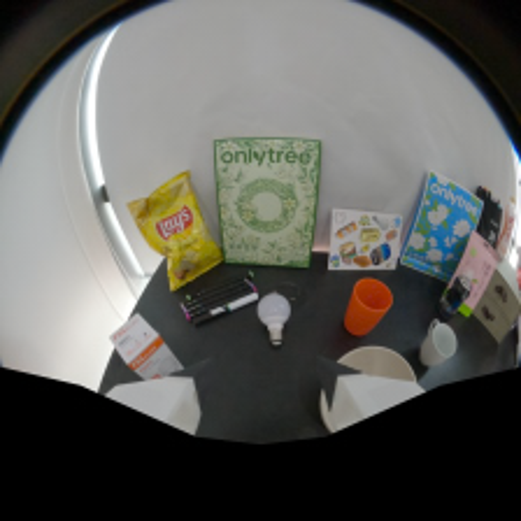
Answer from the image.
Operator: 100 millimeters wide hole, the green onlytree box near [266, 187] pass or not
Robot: No.
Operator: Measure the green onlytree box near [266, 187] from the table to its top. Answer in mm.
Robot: 285 millimeters.
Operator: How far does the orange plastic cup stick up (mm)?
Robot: 93 millimeters.
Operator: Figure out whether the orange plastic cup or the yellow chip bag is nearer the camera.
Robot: The orange plastic cup.
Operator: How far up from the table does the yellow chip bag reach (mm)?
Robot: 212 millimeters.
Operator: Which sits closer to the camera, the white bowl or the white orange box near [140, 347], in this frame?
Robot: The white orange box.
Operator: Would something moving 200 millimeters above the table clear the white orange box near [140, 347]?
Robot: Yes.
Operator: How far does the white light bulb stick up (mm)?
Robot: 65 millimeters.
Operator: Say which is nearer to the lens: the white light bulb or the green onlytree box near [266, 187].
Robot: The white light bulb.
